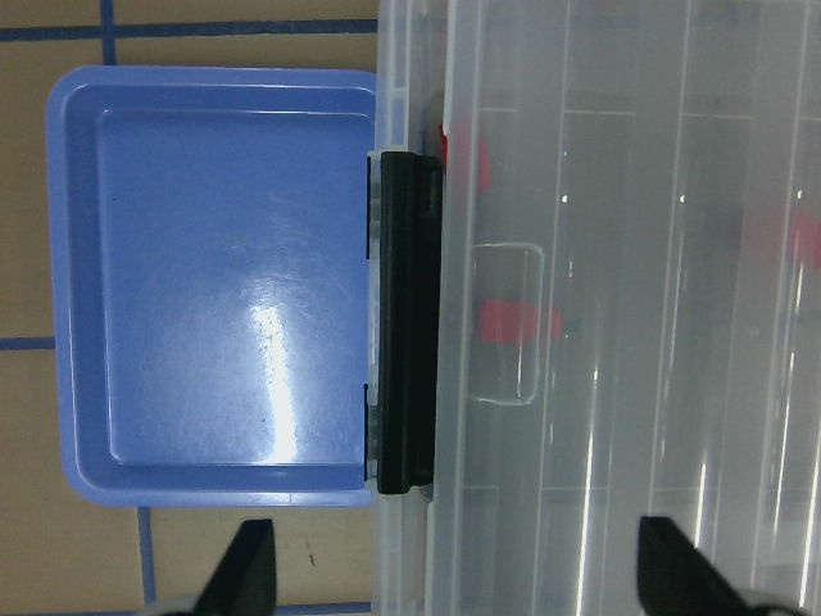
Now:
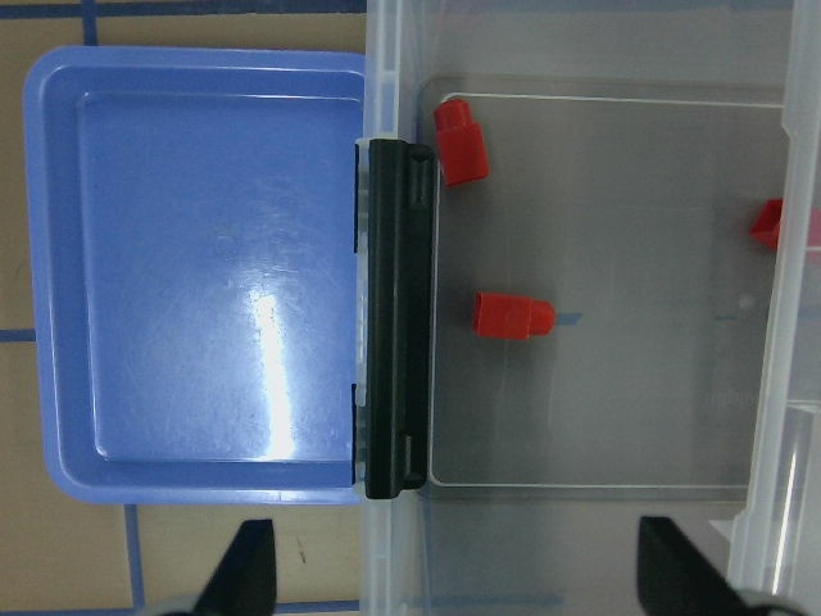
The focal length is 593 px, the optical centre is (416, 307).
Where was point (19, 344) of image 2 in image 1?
[39, 351]
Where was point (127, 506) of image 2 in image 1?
[141, 509]
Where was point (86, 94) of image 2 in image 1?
[105, 111]
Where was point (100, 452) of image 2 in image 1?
[115, 456]
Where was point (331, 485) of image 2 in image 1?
[340, 488]
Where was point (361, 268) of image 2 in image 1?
[373, 274]
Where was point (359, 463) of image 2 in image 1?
[371, 461]
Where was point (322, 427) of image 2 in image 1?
[331, 431]
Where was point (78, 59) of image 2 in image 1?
[98, 78]
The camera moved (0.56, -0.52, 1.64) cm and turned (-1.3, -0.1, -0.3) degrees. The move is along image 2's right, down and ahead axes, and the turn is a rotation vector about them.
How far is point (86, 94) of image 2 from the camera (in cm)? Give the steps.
Match in image 1: (105, 111)
Lens distortion: small
With the camera's turn undone = (105, 111) rotated by (1.3, 0.1, 0.3) degrees = (105, 95)
Parallax in x = 105 - 86 = 19 px
Pixels from centre = 105 - 416 = -311 px
Depth = (focal length * move right - pixels from centre * move ahead) / parallax = (593 * 0.56 - (-311) * 1.64) / 19 = (332.08 - (-510.04)) / 19 = 842.12 / 19 = 44.3 cm
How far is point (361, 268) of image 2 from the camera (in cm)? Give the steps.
Match in image 1: (373, 274)
Lens distortion: small
With the camera's turn undone = (373, 274) rotated by (1.3, 0.1, 0.3) degrees = (374, 260)
Parallax in x = 374 - 361 = 13 px
Pixels from centre = 374 - 416 = -42 px
Depth = (focal length * move right - pixels from centre * move ahead) / parallax = (593 * 0.56 - (-42) * 1.64) / 13 = (332.08 - (-68.88)) / 13 = 400.96 / 13 = 30.8 cm
